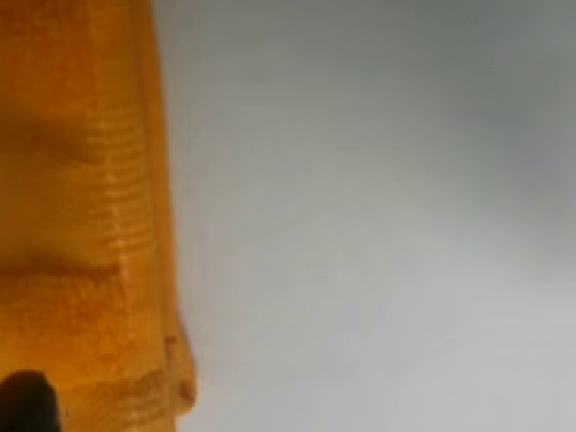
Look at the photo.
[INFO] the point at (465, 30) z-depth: 123 millimeters
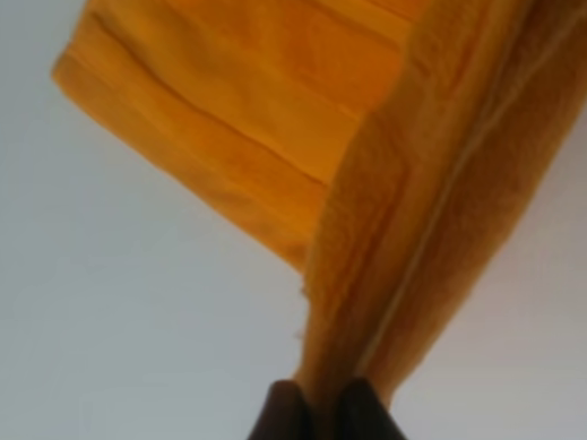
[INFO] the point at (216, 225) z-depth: 276 millimeters
